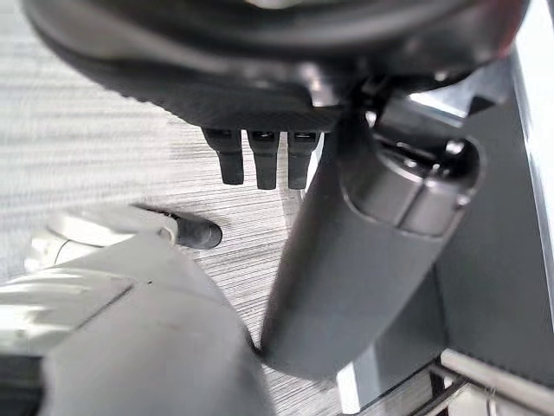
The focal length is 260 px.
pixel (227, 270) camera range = 564 millimetres.
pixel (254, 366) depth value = 121 millimetres.
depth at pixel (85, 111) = 485 millimetres.
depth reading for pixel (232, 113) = 66 millimetres.
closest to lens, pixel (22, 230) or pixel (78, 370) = Pixel (78, 370).
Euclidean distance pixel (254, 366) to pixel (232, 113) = 109 millimetres.
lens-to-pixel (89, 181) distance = 477 millimetres.
